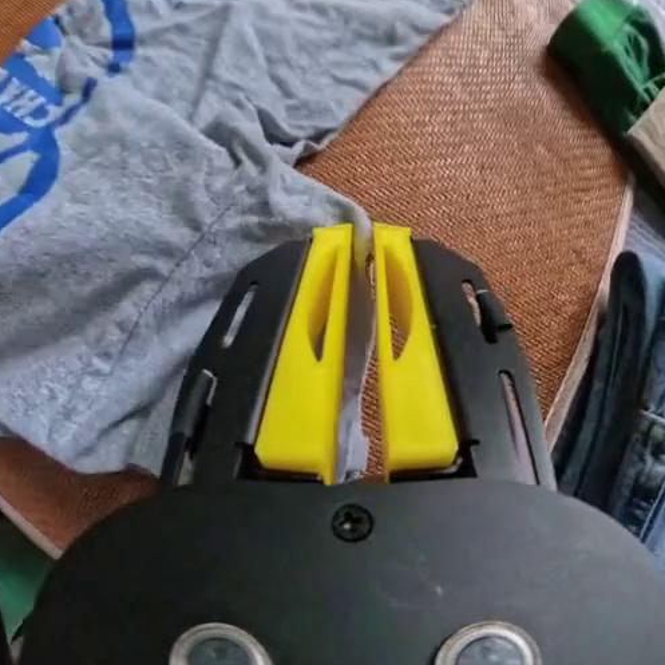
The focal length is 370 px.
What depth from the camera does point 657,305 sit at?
0.196 metres

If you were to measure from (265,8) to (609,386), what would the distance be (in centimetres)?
39.1

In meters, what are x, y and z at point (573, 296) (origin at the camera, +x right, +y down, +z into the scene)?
(0.182, -0.020, 0.249)

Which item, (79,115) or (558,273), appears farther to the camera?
(558,273)

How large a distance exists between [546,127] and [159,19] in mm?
336

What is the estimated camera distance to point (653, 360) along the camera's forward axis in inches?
7.22

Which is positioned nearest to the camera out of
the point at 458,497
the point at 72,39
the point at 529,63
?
the point at 458,497

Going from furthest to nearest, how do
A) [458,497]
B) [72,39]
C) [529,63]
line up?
[529,63]
[72,39]
[458,497]

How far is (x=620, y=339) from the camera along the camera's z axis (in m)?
0.223

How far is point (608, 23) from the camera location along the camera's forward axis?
21.0cm

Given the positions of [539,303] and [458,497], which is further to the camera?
[539,303]

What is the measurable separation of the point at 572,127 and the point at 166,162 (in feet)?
1.088

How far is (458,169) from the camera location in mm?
242

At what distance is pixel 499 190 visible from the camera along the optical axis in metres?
0.246

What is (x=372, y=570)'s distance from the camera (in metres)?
0.049

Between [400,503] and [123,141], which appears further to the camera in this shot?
[123,141]

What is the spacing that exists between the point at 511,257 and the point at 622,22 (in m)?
0.296

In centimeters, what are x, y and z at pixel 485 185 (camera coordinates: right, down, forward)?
(11.1, -10.4, 24.4)

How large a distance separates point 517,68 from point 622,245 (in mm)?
187

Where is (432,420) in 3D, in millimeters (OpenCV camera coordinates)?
(19, 17, 71)

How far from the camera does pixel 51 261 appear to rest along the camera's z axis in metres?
0.189

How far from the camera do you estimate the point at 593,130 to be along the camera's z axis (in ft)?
0.845

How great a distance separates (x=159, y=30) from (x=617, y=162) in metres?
0.416
